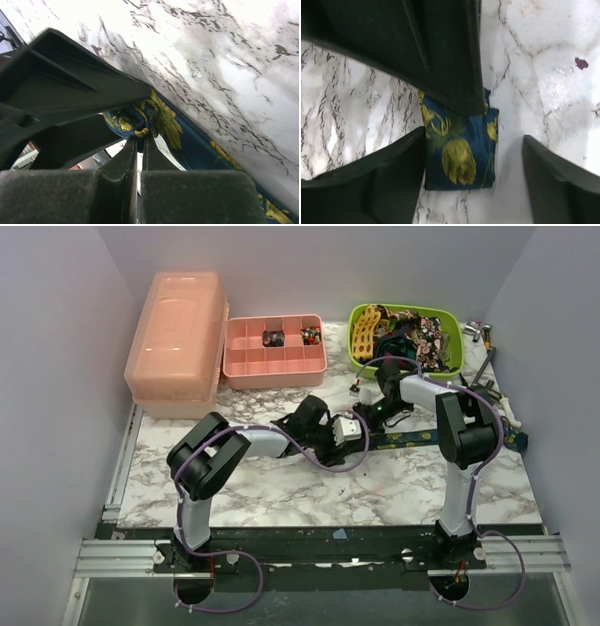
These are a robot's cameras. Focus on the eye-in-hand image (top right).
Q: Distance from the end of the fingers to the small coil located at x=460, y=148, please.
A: The gap from the gripper tips to the small coil located at x=460, y=148 is around 0.028 meters.
